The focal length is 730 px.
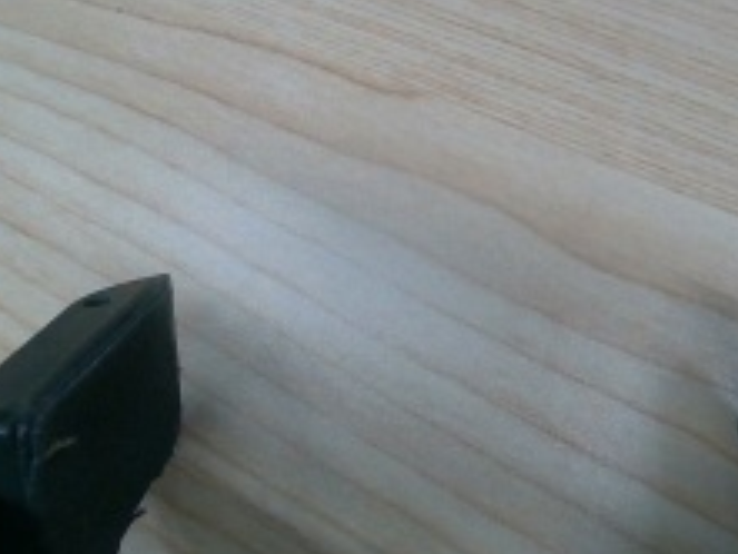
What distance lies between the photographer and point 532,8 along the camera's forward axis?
14.1 cm

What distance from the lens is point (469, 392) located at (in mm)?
106

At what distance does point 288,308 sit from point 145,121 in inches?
1.81

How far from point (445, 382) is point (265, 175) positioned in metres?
0.05

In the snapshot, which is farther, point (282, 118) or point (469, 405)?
point (282, 118)

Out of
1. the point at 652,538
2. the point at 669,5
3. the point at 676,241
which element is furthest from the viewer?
the point at 669,5

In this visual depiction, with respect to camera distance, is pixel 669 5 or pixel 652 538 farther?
pixel 669 5

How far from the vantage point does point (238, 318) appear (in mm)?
112

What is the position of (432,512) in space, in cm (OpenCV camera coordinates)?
(0.9, 3.2, 9.8)

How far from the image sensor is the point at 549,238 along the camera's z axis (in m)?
0.12

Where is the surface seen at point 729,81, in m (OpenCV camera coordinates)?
(0.066, -0.036, 0.131)

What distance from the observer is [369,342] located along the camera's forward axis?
11.0 centimetres

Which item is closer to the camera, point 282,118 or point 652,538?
point 652,538

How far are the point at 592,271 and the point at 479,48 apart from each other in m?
0.05

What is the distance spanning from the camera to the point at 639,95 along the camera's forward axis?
0.427 ft

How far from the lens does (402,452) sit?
0.335 feet

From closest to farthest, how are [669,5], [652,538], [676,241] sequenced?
[652,538] < [676,241] < [669,5]

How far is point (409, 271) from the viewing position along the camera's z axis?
0.12m

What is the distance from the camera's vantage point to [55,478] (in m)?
0.06

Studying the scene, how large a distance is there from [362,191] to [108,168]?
4.4 centimetres

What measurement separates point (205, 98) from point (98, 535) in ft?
0.28

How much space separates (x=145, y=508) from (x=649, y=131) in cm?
10.2

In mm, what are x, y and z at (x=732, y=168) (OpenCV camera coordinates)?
(62, -19, 122)
